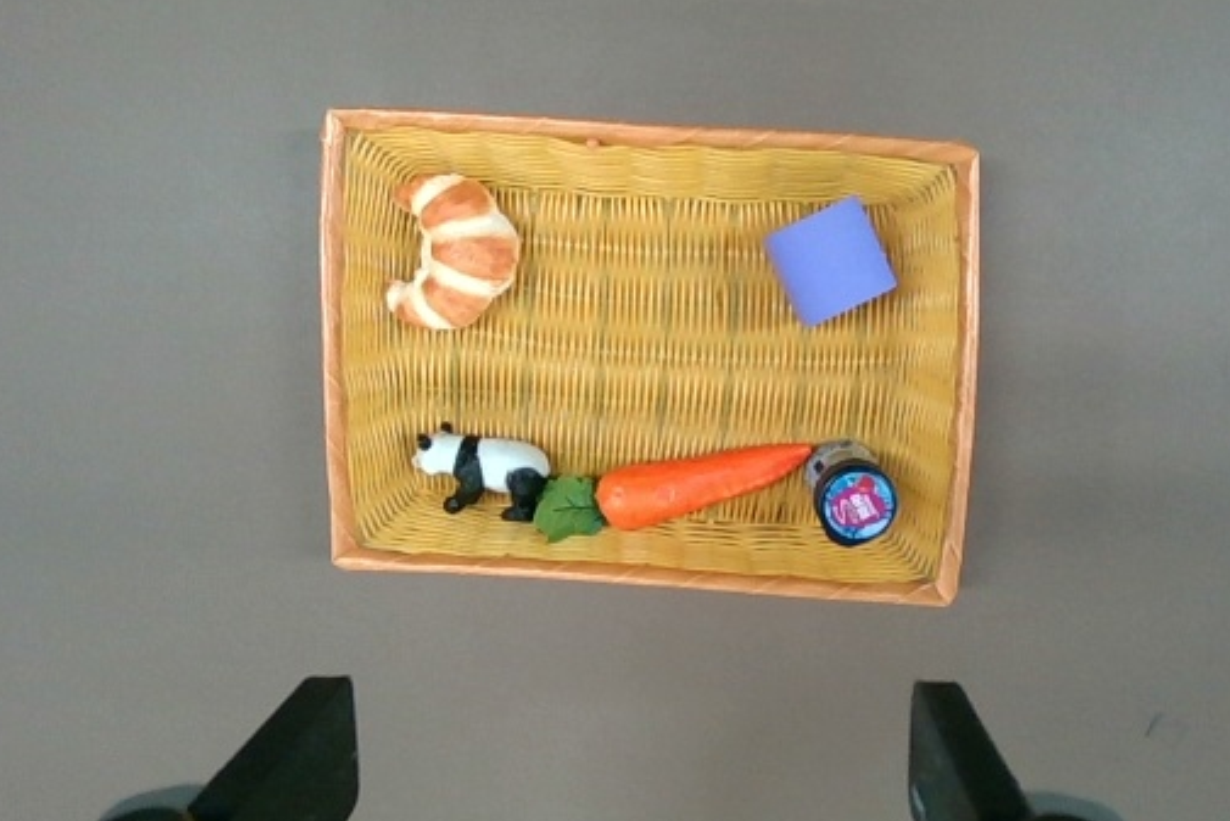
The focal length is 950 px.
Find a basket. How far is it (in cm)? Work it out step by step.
Pixel: (644, 339)
Opposite edges: (325, 337), (972, 374)
Size in the image = √((972 − 325)² + (374 − 337)²) = 648 px
Actual size ≈ 39.8 cm
Distance = focal length × actual size ÷ size in the image = 950 × 39.8 ÷ 648 = 58.3 cm
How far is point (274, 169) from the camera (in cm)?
63.1
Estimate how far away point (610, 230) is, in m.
0.63
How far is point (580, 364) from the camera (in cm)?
63.8
